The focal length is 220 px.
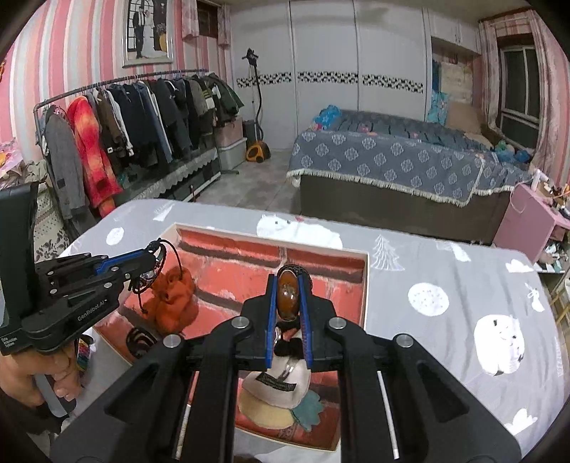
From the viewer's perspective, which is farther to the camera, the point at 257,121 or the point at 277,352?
the point at 257,121

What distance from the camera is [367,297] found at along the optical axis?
219mm

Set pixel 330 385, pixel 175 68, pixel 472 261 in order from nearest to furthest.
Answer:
pixel 330 385 < pixel 472 261 < pixel 175 68

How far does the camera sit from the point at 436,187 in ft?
3.764

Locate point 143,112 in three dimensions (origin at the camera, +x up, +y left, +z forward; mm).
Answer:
(850, 1044, 1218)

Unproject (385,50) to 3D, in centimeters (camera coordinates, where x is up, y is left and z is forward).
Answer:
(243.6, -139.5, 206.4)

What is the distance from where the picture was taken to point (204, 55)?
7.293ft

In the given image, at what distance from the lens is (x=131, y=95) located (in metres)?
1.098

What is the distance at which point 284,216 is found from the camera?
42.1cm

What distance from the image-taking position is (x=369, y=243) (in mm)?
343

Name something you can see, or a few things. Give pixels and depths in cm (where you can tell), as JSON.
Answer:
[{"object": "brown amber bead bracelet", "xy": [288, 295]}, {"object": "white pouch", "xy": [278, 384], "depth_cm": 14.6}, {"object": "orange pouch", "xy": [175, 299], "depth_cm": 21.9}]

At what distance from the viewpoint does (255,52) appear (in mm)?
2573

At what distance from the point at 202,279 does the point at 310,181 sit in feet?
3.931

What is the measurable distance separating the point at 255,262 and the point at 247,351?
26.4 cm

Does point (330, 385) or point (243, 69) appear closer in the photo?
point (330, 385)

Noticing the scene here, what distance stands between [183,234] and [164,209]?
0.521 ft

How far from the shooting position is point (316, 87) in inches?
106.89

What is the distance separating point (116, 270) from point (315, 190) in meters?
1.369
